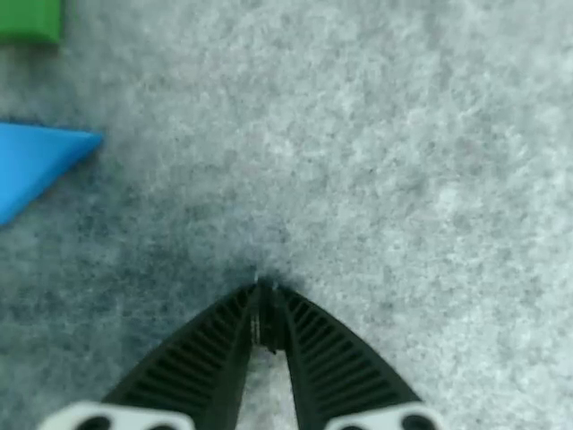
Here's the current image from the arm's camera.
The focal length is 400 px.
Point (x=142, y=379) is 3.6 cm above the table.
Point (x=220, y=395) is 3.3 cm above the table.
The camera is 11.4 cm above the table.
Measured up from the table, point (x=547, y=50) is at 0.0 cm.
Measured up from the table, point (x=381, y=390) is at 3.4 cm.
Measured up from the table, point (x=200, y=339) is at 2.2 cm.
